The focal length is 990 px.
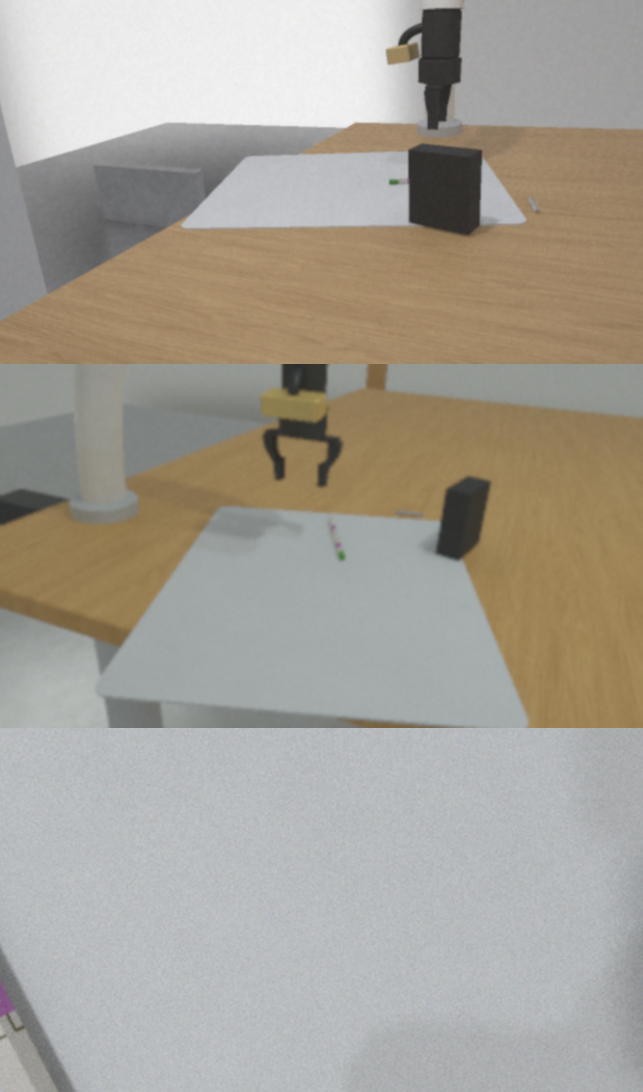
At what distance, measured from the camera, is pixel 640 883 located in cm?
16.5

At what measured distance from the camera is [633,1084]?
0.17m

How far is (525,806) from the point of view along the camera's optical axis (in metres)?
0.17

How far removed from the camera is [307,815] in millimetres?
165

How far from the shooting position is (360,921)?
0.545ft

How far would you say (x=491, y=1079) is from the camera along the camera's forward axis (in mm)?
167

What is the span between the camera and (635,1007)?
16.6 cm

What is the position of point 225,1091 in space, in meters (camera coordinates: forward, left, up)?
(0.168, 0.016, -0.031)

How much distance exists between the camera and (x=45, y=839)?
0.545ft

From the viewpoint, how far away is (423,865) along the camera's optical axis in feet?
0.54
